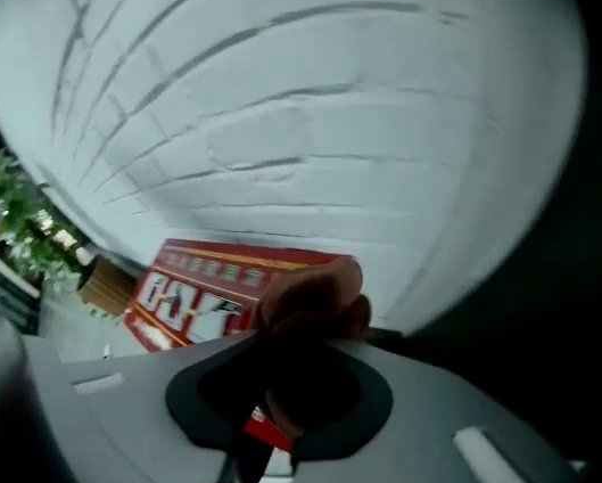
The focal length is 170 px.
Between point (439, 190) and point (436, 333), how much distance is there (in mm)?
283

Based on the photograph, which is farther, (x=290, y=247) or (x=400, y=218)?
(x=290, y=247)

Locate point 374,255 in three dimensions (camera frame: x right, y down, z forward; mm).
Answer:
(113, 21, 254)

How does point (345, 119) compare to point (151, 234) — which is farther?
point (151, 234)

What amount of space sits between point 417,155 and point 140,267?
1867mm

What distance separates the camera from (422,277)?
25.1 cm

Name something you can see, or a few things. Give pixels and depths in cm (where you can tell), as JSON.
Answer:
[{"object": "box", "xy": [203, 288], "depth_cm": 19.4}, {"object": "bunched reddish-brown cloth", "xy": [314, 296]}]

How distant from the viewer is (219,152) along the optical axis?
0.612ft

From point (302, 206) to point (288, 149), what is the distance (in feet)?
0.244

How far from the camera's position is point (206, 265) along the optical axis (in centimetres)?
21.4

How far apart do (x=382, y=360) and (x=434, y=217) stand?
0.598 ft

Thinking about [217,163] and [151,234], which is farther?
[151,234]

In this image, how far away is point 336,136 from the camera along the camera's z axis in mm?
148

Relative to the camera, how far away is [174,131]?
17.0 cm

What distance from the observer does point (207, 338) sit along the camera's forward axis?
0.154m

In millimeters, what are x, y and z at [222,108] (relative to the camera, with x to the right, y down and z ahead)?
(-78, -139, 145)

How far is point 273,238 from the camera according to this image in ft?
0.958

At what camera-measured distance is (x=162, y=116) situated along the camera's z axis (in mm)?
154
